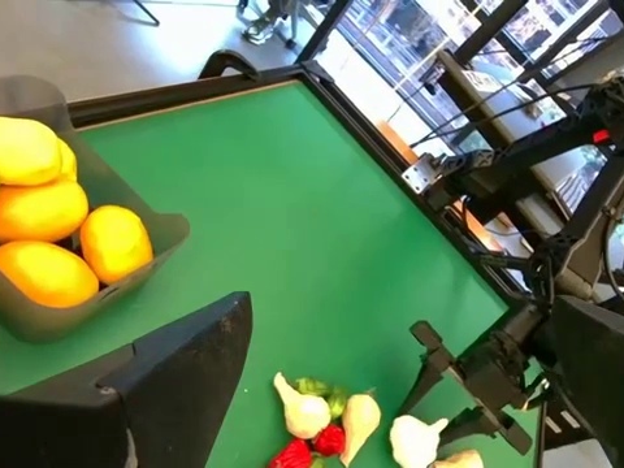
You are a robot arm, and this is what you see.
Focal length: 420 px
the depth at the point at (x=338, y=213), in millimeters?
Roughly 661 millimeters
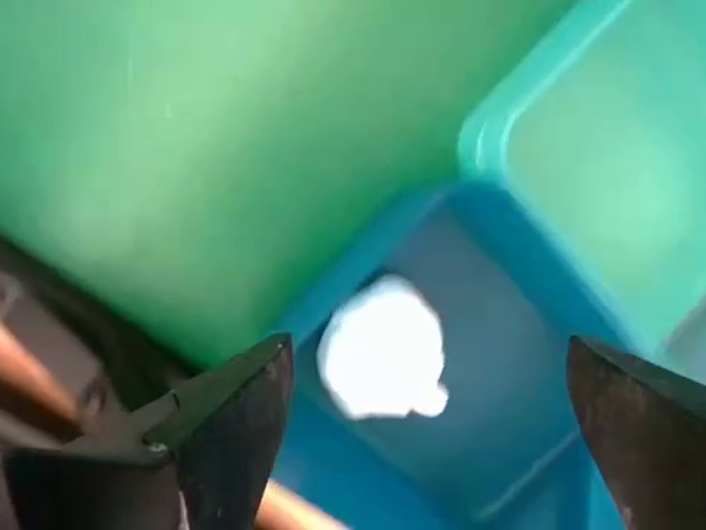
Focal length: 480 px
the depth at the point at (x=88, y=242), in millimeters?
Roughly 191 millimeters
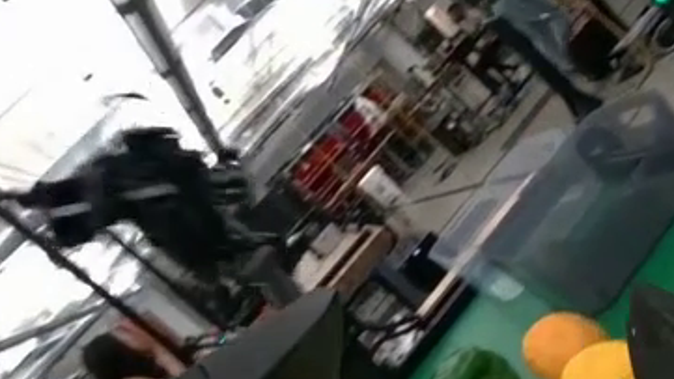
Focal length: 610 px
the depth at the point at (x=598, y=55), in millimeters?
Roughly 3745 millimeters
